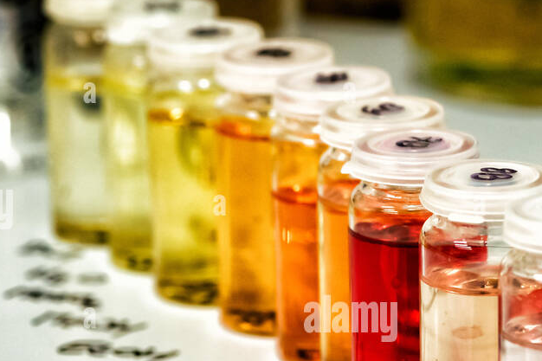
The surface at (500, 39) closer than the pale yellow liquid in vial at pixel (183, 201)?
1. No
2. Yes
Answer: 1.
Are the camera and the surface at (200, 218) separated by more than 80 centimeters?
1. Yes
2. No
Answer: 2.
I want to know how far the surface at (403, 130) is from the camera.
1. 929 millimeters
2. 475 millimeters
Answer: 2.
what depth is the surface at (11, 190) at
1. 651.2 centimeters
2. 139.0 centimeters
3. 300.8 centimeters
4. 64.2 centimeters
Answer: 4.
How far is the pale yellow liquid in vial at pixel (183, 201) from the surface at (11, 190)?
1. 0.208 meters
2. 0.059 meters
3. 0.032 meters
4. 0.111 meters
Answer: 4.
